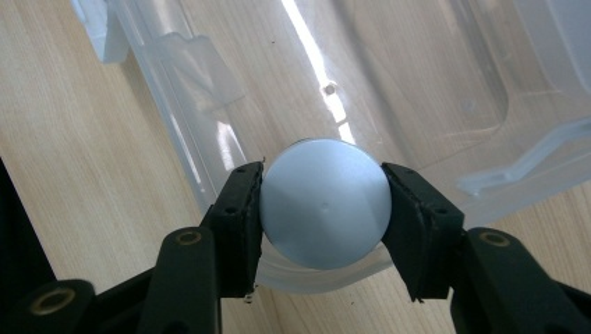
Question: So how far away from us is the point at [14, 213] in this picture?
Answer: 22.3 centimeters

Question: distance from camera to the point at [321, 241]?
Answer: 8.5 centimeters

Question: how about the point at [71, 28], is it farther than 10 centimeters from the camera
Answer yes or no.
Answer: Yes

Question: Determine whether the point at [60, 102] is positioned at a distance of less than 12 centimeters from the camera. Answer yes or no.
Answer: No

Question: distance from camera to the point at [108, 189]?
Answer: 20.1 centimeters

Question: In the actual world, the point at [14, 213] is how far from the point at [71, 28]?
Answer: 14.2 centimeters

